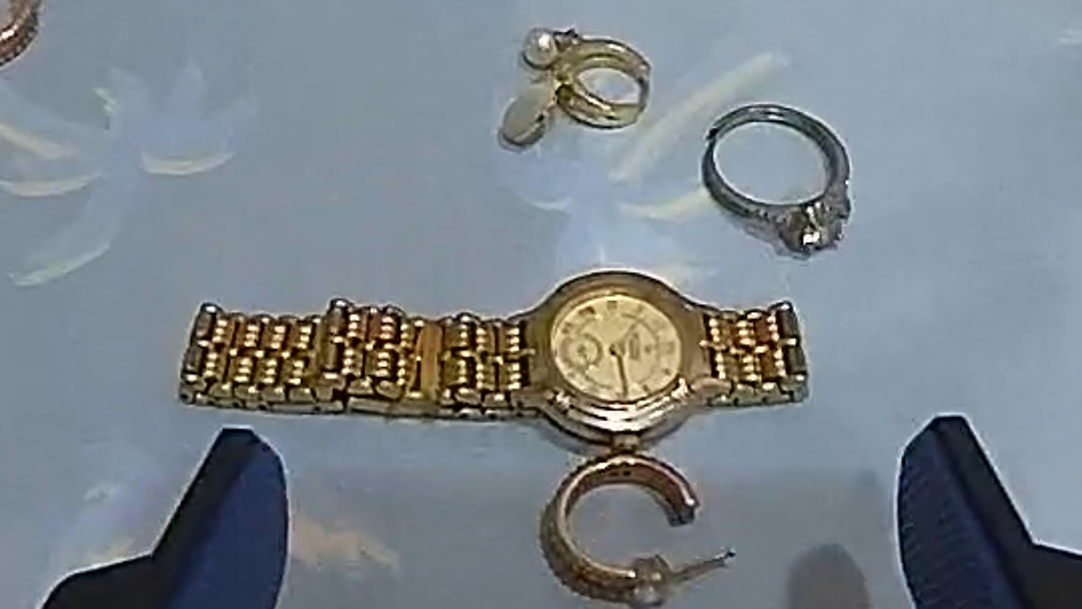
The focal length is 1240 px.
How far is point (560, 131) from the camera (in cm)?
18.0
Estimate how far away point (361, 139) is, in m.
0.178
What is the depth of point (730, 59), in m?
0.190
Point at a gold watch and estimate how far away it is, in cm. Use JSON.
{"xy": [608, 359], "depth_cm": 15.0}
